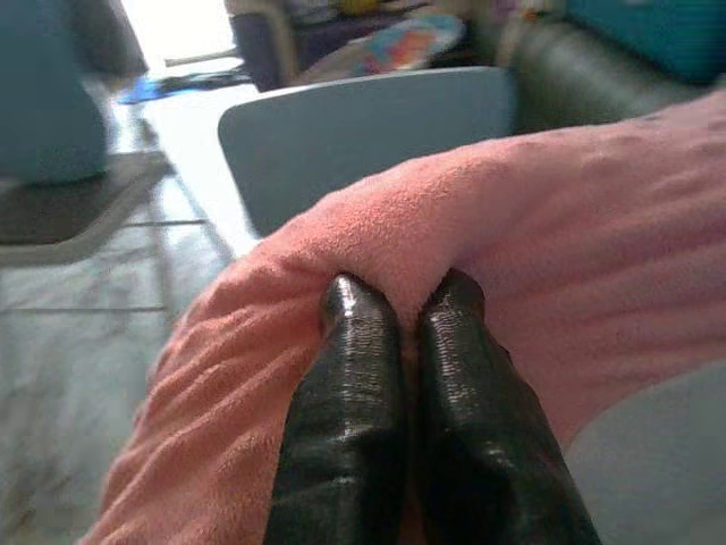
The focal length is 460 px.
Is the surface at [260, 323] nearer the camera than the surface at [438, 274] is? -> No
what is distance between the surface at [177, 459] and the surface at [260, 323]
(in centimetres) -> 3.2
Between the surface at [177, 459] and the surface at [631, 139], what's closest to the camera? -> surface at [177, 459]
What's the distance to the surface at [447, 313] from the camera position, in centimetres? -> 7.4
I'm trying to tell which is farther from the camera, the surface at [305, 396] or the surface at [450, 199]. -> surface at [450, 199]
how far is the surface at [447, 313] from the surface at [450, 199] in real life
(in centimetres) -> 2.9
